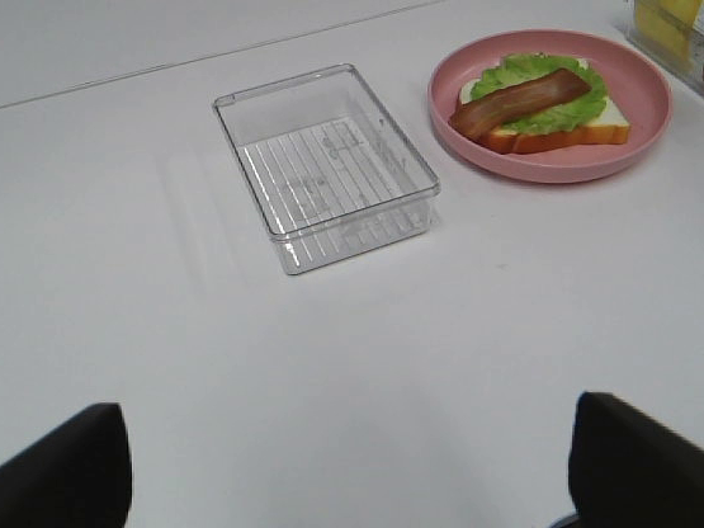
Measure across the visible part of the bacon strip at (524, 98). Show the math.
Actual size ~ 12.2 cm
Endpoints: (454, 128), (577, 77)
Apparent size = sqrt((577 - 454)**2 + (128 - 77)**2) = 133 px
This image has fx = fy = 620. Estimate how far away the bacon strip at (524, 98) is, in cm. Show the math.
Depth = focal length * actual size / apparent size = 620 * 12.2 / 133 = 56.9 cm
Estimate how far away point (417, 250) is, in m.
0.488
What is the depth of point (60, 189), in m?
0.560
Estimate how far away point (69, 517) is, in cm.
9.6
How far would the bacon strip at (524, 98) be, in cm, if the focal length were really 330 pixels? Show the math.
Depth = focal length * actual size / apparent size = 330 * 12.2 / 133 = 30.3 cm
